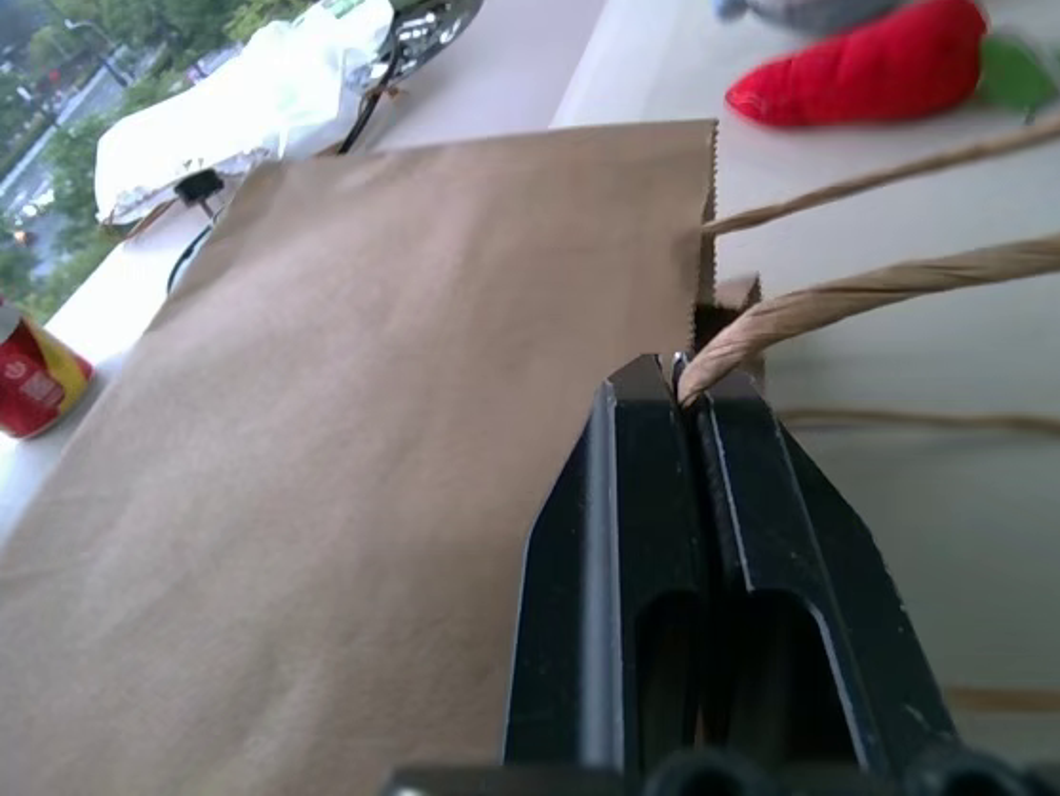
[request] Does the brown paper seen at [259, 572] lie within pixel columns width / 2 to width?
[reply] No.
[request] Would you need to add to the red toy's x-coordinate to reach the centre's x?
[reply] No.
